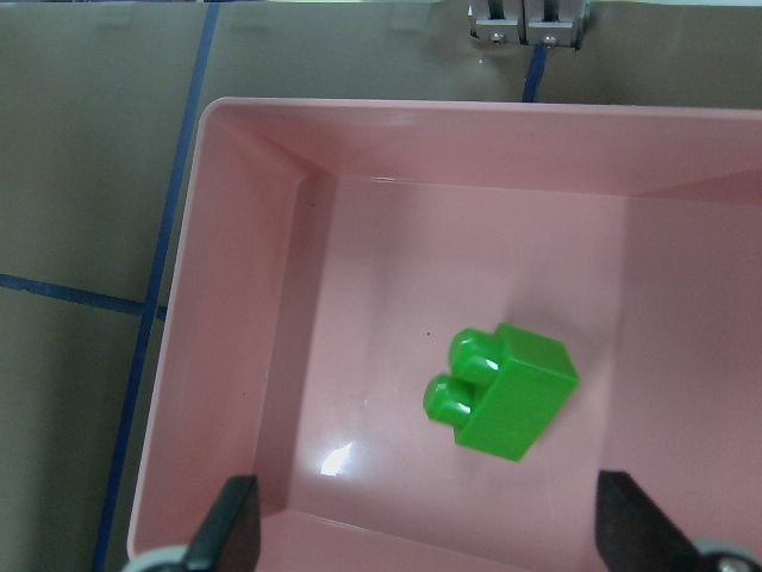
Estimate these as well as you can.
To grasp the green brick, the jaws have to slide right.
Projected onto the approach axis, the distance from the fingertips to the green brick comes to 120 mm.
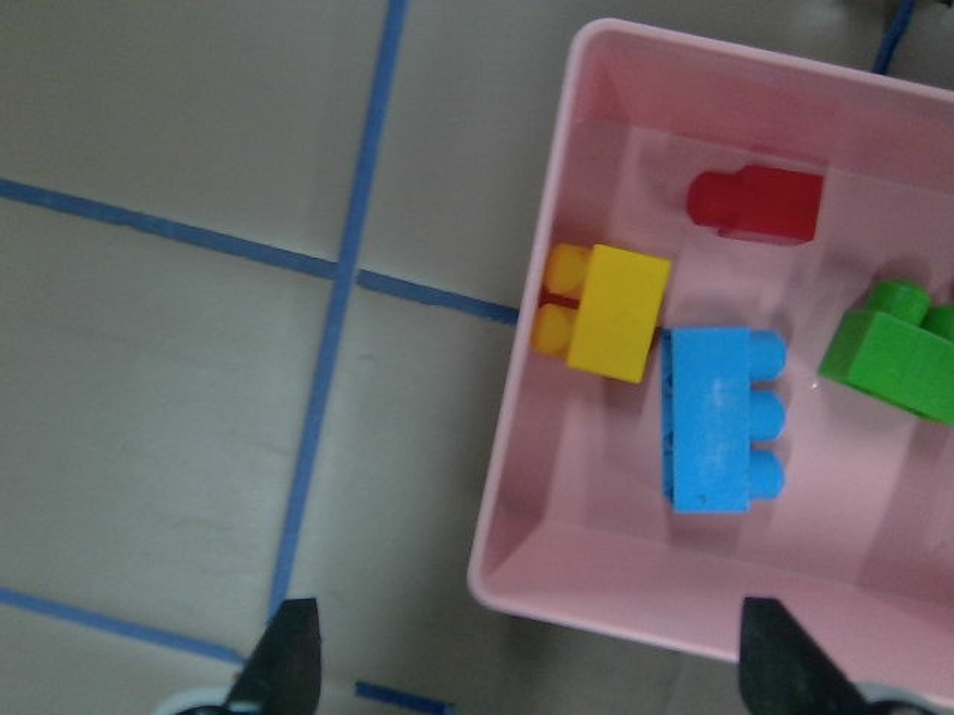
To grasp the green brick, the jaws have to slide right.
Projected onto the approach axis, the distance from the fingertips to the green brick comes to 185 mm.
